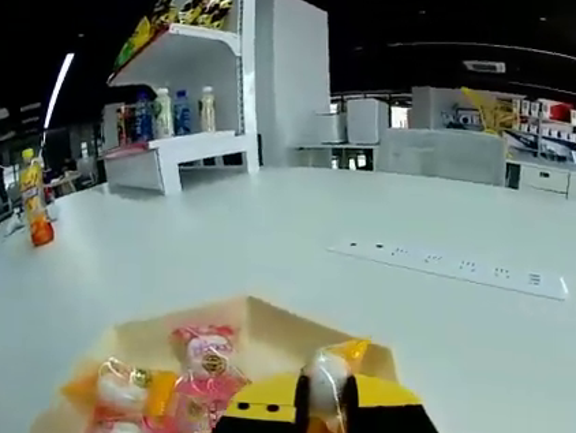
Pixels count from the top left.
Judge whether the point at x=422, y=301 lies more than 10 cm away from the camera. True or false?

true

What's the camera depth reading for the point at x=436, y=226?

~41.2 cm

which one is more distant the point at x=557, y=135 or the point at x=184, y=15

the point at x=557, y=135

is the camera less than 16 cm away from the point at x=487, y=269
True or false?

false

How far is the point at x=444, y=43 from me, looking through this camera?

~366.6 cm

